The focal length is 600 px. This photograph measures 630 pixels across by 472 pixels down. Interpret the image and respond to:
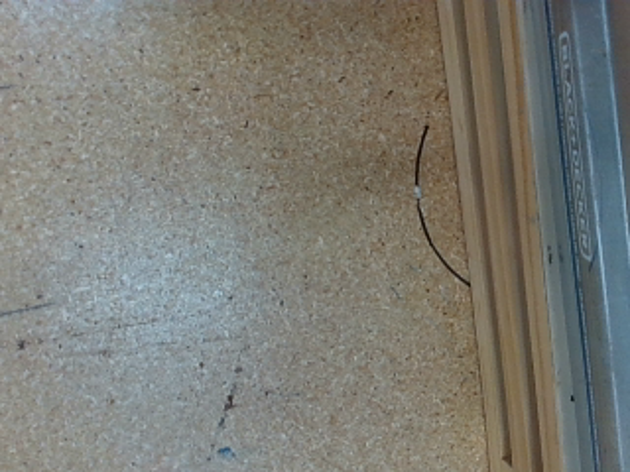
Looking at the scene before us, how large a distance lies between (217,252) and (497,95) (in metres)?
0.126

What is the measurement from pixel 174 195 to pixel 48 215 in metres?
0.048

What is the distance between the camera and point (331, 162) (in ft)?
0.835

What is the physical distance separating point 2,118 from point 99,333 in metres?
0.090

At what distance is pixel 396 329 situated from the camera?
269 mm

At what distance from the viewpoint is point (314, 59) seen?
0.815ft

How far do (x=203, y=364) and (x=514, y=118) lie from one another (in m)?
0.156

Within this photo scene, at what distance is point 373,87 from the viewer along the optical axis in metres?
0.255

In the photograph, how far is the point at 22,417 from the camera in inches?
9.47

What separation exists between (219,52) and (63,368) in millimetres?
140

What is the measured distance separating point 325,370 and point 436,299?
0.192 ft

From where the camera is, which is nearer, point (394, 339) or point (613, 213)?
point (613, 213)

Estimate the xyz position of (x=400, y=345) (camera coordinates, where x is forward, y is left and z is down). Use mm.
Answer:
(270, -34, 50)

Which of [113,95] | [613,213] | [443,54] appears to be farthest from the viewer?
[443,54]

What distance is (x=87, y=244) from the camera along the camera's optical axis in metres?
0.238

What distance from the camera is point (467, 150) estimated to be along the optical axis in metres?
0.256

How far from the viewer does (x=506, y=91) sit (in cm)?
21.7

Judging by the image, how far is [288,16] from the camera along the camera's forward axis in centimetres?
24.4

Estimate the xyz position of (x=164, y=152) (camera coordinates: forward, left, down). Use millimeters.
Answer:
(240, 64, -32)

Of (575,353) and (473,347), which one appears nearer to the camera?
(575,353)

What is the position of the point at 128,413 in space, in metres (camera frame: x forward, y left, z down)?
(0.249, 0.080, 0.074)

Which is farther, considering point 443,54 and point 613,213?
point 443,54

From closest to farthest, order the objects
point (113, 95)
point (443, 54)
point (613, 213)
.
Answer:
1. point (613, 213)
2. point (113, 95)
3. point (443, 54)
